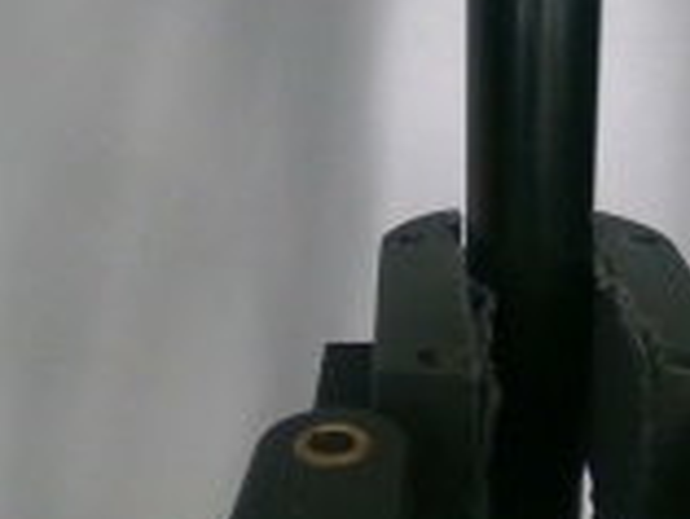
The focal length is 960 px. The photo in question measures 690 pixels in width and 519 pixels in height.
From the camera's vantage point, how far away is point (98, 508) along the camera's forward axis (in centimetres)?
16.3

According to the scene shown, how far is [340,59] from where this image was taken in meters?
0.177

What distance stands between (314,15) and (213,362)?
6.7cm

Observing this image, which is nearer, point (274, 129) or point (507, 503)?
point (507, 503)

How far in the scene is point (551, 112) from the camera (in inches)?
3.30

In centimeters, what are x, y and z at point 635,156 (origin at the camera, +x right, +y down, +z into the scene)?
(5.2, -1.8, 16.5)

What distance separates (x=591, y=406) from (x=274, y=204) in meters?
0.093

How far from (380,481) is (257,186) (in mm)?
111

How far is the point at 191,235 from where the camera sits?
172 millimetres

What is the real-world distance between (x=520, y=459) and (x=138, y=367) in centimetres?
9.3

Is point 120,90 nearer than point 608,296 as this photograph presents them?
No

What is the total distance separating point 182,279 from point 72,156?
0.032 meters

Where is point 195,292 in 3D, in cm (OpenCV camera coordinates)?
(-2.5, 0.6, 17.0)

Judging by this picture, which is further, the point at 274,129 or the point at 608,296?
the point at 274,129

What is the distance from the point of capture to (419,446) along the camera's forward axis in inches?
2.99

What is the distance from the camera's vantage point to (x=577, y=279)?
88mm

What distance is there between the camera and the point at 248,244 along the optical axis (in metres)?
0.171

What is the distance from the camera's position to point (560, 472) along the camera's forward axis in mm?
91

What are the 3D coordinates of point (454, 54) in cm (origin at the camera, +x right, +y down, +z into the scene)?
(2.1, -3.8, 17.4)

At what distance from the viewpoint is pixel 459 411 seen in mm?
75
